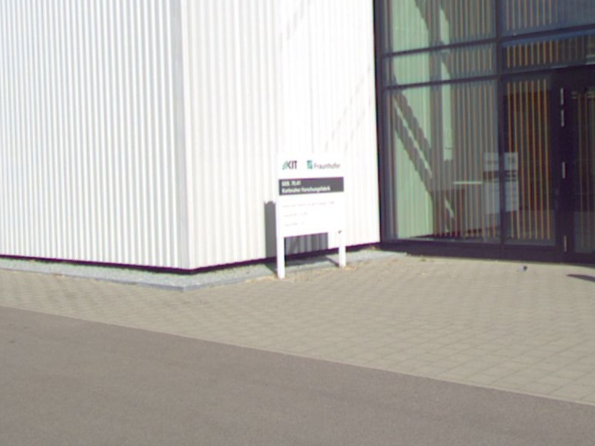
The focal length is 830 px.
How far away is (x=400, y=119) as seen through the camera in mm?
13372

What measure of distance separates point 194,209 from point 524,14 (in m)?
5.13

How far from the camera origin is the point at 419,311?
7.65 meters

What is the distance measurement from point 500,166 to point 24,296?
6.51 meters

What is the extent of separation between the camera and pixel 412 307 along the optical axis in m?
7.93

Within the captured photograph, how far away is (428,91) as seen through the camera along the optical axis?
14029 mm

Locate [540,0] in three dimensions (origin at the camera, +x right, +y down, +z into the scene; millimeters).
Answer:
(3275, -2921, 11038)

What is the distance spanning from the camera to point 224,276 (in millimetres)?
10371

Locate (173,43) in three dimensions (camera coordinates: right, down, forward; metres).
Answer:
(-1.51, -2.14, 10.19)

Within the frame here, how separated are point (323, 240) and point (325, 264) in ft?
2.09

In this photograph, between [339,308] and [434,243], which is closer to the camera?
[339,308]

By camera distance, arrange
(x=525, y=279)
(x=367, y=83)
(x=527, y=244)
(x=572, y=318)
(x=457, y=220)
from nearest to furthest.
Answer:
(x=572, y=318) < (x=525, y=279) < (x=367, y=83) < (x=527, y=244) < (x=457, y=220)

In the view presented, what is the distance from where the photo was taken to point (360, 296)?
8.63 meters

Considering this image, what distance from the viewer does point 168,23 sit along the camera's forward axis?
10.2 metres

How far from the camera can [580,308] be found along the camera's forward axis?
7.49 metres

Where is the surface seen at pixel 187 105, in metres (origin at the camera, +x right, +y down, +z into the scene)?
(-1.32, -1.39, 10.13)

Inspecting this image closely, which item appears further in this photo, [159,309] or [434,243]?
[434,243]

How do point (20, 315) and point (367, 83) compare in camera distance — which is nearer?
point (20, 315)

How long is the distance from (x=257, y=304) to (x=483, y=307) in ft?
7.52

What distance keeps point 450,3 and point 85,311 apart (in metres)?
8.89

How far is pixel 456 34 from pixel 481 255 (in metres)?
4.64

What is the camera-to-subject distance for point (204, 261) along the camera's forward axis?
10.4 metres

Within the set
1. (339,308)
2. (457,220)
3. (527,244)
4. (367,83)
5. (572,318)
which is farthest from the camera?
(457,220)
